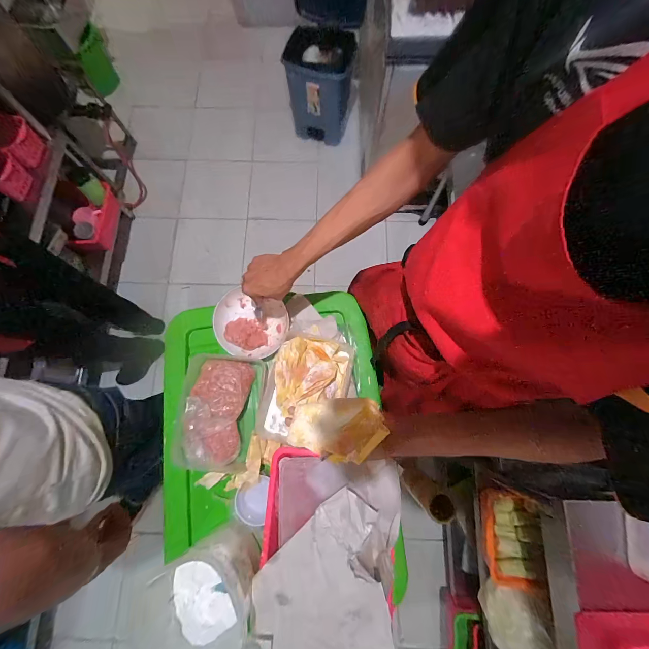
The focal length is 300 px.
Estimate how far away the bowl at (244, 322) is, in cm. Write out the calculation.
Endpoints: (212, 324), (289, 324)
Real size ≈ 18.2 cm
Size in pixels = 289 − 212 = 77 px
Depth = focal length × real size / size in pixels = 300 × 18.2 / 77 = 70.9 cm
